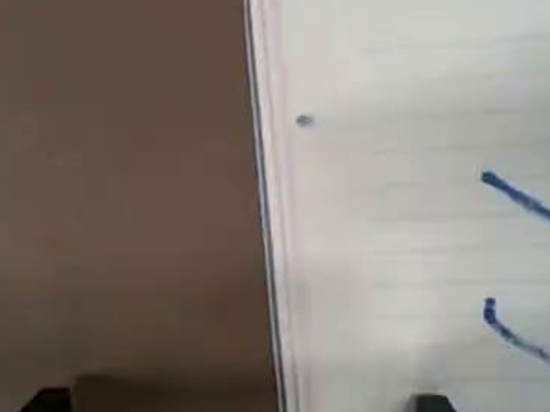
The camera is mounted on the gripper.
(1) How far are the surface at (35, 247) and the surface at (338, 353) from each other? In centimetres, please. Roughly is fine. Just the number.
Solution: 8
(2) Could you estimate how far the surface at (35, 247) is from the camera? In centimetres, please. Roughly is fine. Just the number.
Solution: 15
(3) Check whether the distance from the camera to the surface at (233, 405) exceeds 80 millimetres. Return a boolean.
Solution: True
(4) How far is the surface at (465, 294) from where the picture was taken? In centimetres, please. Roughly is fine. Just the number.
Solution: 14
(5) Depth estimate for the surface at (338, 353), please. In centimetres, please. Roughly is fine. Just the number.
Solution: 14
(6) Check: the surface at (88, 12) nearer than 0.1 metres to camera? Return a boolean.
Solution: False
